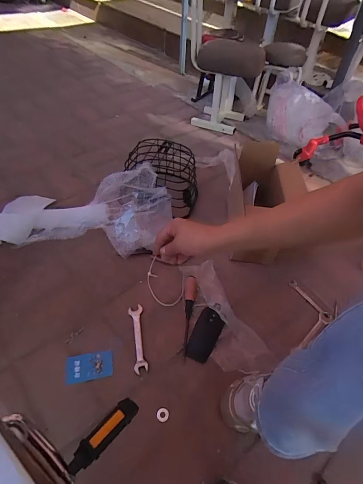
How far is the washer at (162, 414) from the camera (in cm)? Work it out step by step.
Edges: (162, 407), (162, 423)
Actual size across the view ≈ 2.9 cm
Apparent size = 423 − 407 = 16 px
Focal length ≈ 290 px
Distance = focal length × actual size ÷ apparent size = 290 × 2.9 ÷ 16 = 52.6 cm
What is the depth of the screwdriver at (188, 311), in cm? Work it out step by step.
Edges: (186, 279), (185, 361)
Actual size across the view ≈ 18.7 cm
Apparent size = √((186 − 185)² + (361 − 279)²) = 82 px
Distance = focal length × actual size ÷ apparent size = 290 × 18.7 ÷ 82 = 66.1 cm
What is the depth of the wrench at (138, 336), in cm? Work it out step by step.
Edges: (134, 310), (140, 375)
Actual size across the view ≈ 14.2 cm
Apparent size = √((140 − 134)² + (375 − 310)²) = 65 px
Distance = focal length × actual size ÷ apparent size = 290 × 14.2 ÷ 65 = 63.4 cm
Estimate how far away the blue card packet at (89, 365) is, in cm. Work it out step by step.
Edges: (65, 371), (113, 364)
Actual size across the view ≈ 9.7 cm
Apparent size = √((113 − 65)² + (371 − 364)²) = 49 px
Distance = focal length × actual size ÷ apparent size = 290 × 9.7 ÷ 49 = 57.4 cm
